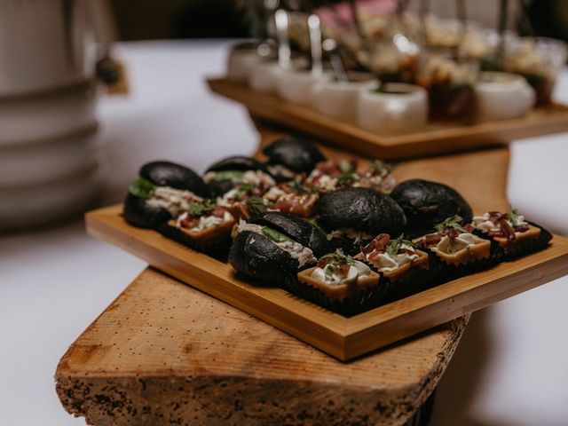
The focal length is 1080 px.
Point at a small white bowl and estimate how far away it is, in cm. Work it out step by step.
Location: (393, 109)
Edges: (357, 114), (427, 105)
Span in pixels = √((427 − 357)² + (114 − 105)²) = 71 px
Real span ≈ 6.3 cm
Distance from the camera = focal length × real span ÷ span in pixels = 1080 × 6.3 ÷ 71 = 95.8 cm
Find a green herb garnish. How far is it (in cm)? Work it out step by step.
Location: (335, 262)
Edges: (319, 264), (351, 256)
Span in pixels = √((351 − 319)² + (264 − 256)²) = 33 px
Real span ≈ 2.0 cm
Distance from the camera = focal length × real span ÷ span in pixels = 1080 × 2.0 ÷ 33 = 65.5 cm
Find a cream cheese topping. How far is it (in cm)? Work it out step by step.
Location: (340, 280)
Edges: (311, 277), (370, 271)
Span in pixels = √((370 − 311)² + (277 − 271)²) = 59 px
Real span ≈ 3.5 cm
Distance from the camera = focal length × real span ÷ span in pixels = 1080 × 3.5 ÷ 59 = 64.1 cm
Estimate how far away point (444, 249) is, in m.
0.677
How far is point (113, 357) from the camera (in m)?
0.633
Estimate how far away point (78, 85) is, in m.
0.972
